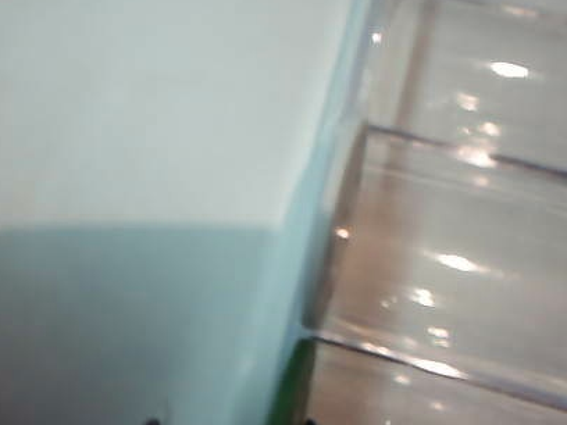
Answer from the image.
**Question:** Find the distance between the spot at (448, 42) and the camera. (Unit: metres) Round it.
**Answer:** 0.14 metres.

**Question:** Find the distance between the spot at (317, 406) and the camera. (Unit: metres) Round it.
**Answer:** 0.13 metres.

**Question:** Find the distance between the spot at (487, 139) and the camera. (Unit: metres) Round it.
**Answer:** 0.13 metres.

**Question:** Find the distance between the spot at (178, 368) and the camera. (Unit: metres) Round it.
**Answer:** 0.13 metres.

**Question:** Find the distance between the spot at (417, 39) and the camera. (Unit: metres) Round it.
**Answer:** 0.14 metres.

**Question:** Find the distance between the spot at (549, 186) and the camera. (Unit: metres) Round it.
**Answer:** 0.13 metres.

